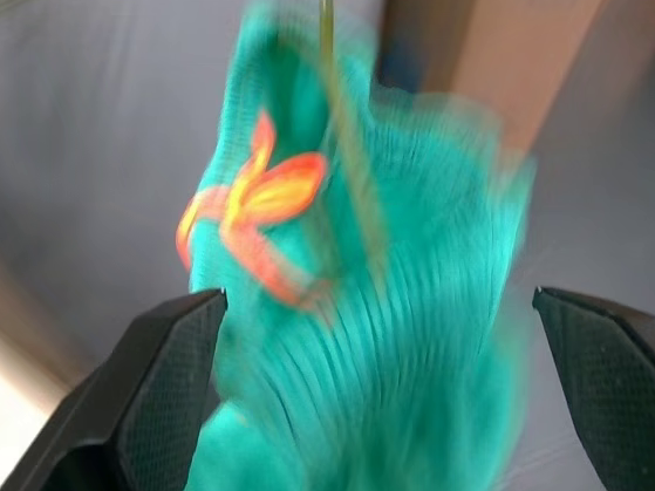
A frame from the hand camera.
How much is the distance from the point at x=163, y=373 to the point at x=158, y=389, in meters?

Somewhere around 0.003 meters.

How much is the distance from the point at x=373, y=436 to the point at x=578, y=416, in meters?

Somewhere around 0.048 meters.

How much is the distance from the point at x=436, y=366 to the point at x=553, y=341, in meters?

Somewhere around 0.029 meters.

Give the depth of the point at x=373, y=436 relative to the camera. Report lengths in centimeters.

It's about 11.5 centimeters away.

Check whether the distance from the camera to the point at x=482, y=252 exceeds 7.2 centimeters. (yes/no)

Yes

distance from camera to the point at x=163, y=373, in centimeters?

Somewhere near 7.2 centimeters.

